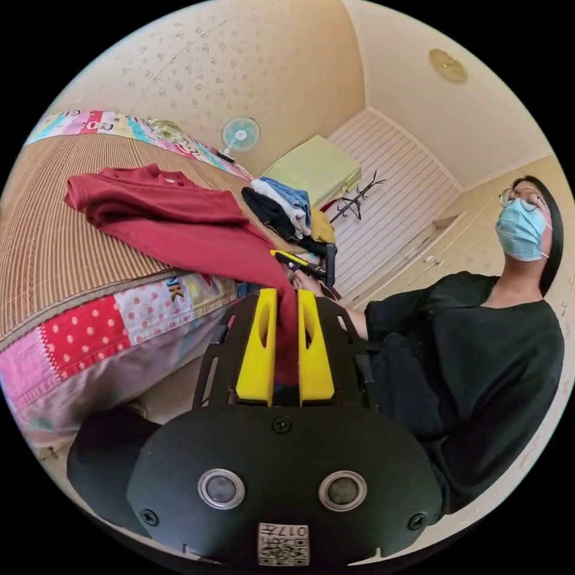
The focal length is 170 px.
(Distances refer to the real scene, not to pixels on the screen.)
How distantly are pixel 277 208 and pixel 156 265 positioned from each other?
0.616 m

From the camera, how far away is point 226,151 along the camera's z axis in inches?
49.26

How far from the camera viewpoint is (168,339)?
0.203m

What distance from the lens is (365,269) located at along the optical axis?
2576 millimetres

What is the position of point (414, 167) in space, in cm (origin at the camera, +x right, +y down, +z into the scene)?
(197.3, -198.8, 177.4)

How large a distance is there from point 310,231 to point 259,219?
0.282 m

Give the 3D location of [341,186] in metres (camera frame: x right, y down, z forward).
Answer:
(0.732, -1.506, 2.051)

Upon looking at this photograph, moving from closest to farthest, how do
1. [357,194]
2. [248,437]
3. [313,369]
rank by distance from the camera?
1. [248,437]
2. [313,369]
3. [357,194]

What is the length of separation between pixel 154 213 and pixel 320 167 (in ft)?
8.040

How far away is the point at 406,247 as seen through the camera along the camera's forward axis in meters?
2.242

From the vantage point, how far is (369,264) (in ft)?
8.295

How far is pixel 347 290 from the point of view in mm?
2770

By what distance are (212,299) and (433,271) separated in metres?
1.488

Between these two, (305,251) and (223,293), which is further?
(305,251)

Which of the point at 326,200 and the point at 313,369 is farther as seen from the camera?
the point at 326,200

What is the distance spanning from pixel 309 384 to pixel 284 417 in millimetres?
20

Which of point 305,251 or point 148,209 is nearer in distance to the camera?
point 148,209

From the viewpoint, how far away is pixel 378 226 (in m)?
2.294

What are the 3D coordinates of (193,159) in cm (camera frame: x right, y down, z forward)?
(-53.3, -74.2, 67.1)

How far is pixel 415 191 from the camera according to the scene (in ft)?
6.271

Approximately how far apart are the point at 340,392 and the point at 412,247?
9.777 feet

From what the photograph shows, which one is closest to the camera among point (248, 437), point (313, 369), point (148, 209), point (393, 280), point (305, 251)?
point (248, 437)

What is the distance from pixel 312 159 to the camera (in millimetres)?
1941
